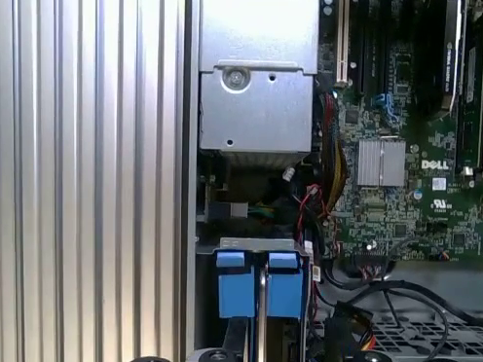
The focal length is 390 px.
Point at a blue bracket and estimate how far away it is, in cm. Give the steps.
Position in the image: (236, 275)
Endpoints: (218, 285), (253, 283)
Apparent size = sqrt((253 - 218)**2 + (285 - 283)**2) = 35 px
Real size ~ 2.1 cm
Depth = focal length * real size / apparent size = 390 * 2.1 / 35 = 23.4 cm
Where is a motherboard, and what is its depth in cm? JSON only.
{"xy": [480, 188], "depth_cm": 36.9}
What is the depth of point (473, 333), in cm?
34.5
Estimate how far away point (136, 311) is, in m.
0.388
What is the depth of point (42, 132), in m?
0.374
